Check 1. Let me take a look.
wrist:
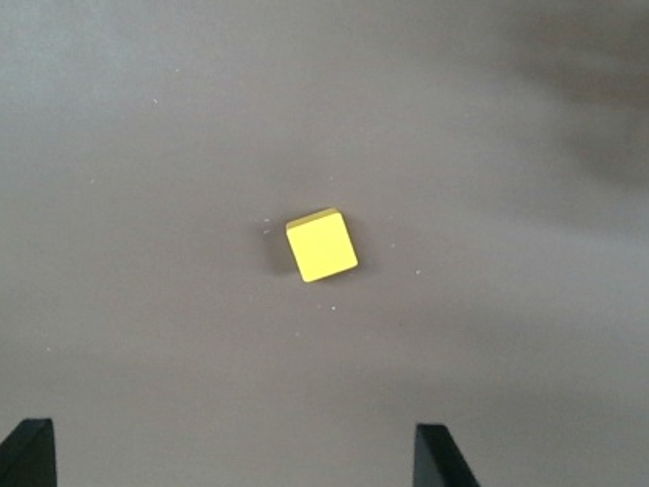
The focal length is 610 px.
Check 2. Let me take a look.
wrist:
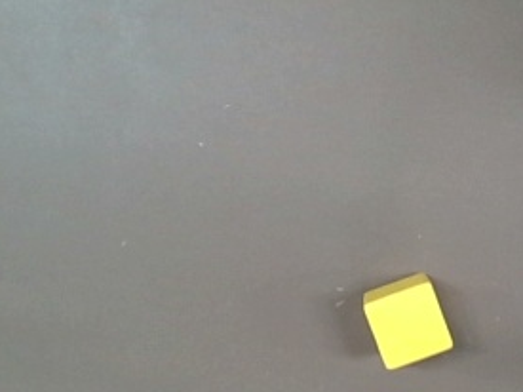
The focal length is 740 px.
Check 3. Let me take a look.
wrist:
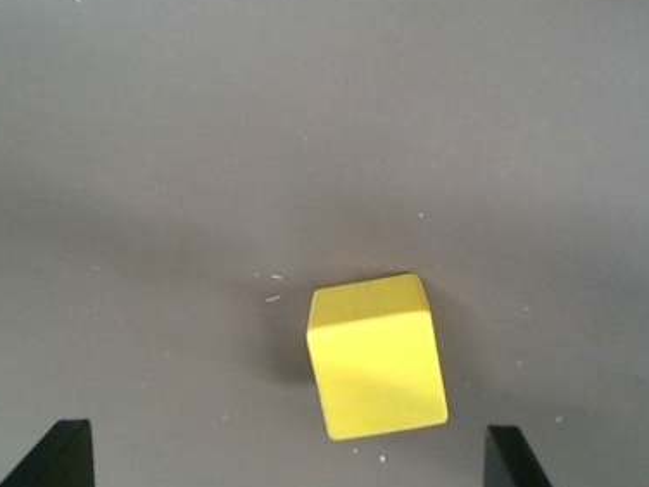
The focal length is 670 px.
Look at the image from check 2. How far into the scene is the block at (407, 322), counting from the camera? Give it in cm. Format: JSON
{"answer_cm": 50.7}

